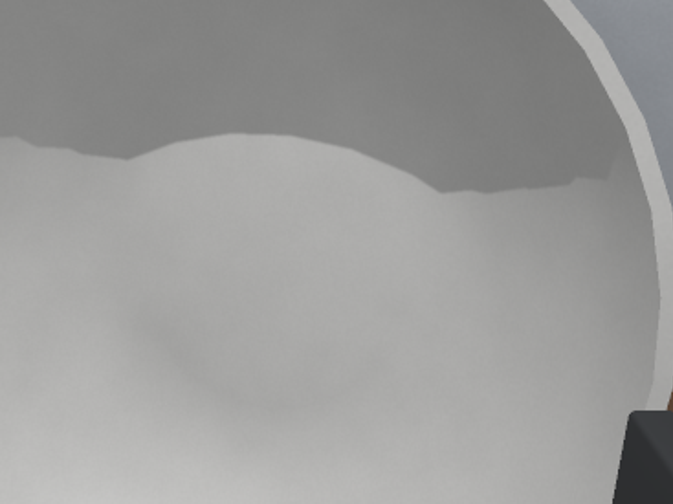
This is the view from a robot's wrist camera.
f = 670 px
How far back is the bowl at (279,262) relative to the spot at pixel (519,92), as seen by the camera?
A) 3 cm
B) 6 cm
A) 3 cm
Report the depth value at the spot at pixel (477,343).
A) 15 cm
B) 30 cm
A) 15 cm
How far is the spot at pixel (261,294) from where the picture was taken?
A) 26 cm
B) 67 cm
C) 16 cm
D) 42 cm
C) 16 cm
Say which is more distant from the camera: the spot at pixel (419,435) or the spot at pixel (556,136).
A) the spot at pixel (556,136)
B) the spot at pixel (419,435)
B) the spot at pixel (419,435)
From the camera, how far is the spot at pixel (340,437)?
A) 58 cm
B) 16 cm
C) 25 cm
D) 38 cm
B) 16 cm
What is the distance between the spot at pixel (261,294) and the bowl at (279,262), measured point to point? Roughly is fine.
1 cm
